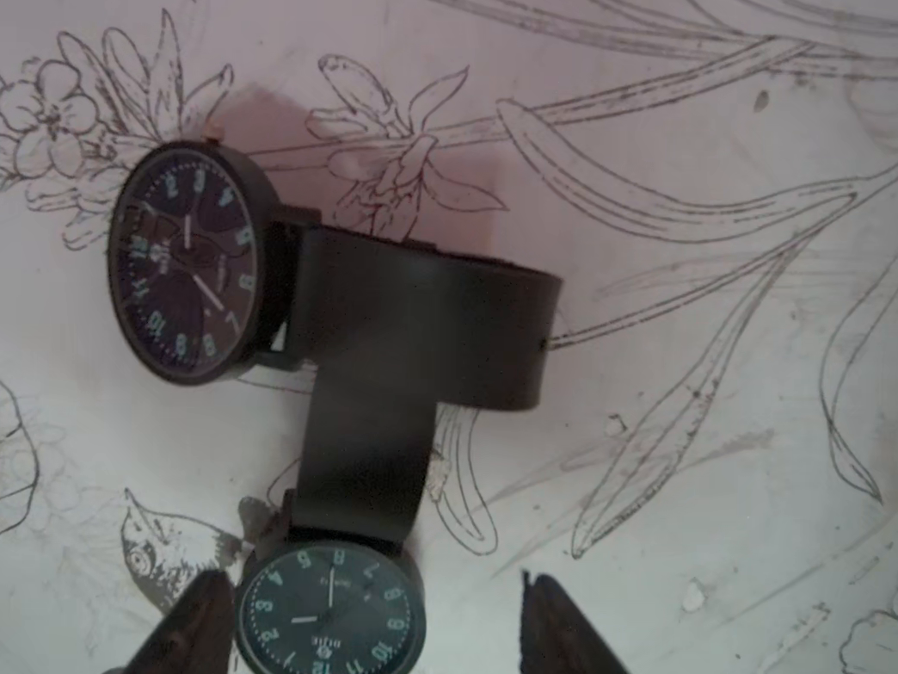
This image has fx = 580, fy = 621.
sideways + vertical offset from gripper axis to the watch 0.9 in to the left, 1.7 in up.
